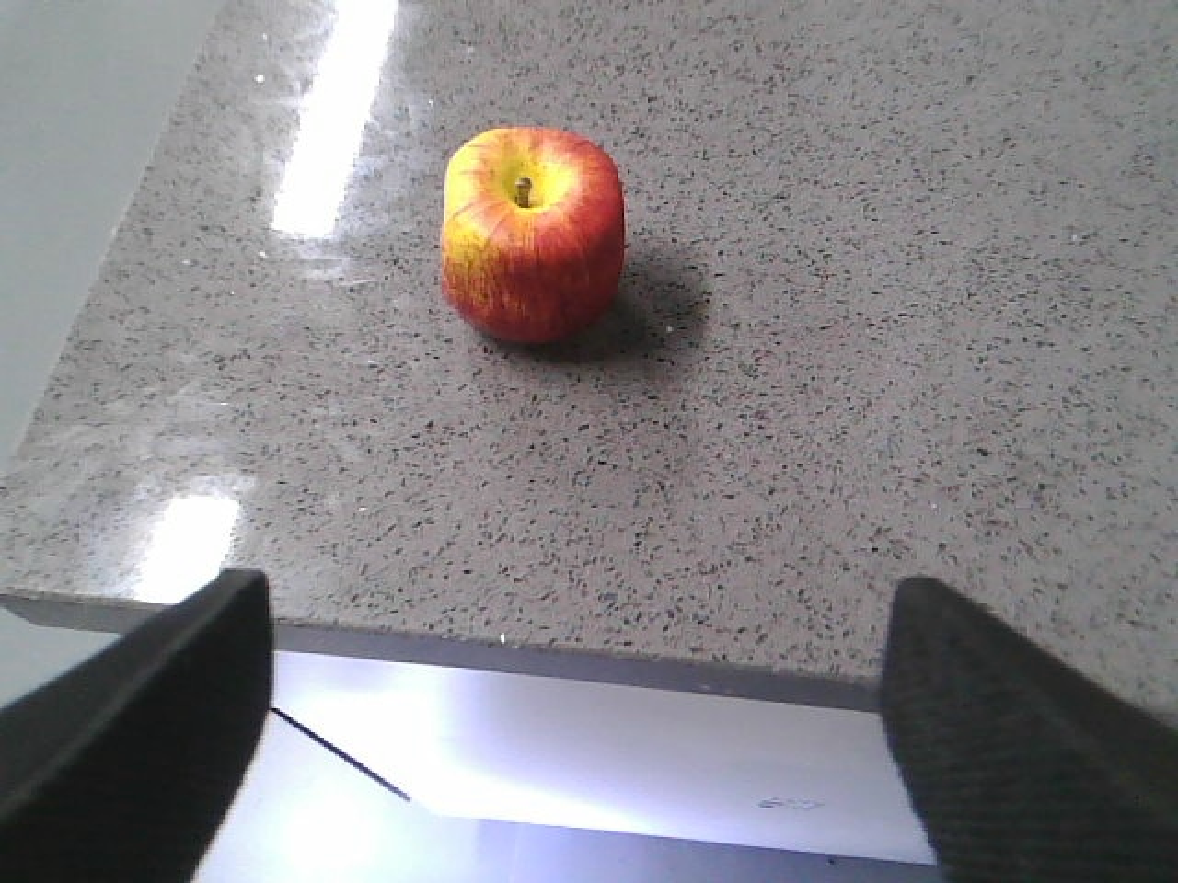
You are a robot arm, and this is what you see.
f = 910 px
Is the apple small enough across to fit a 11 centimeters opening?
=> Yes
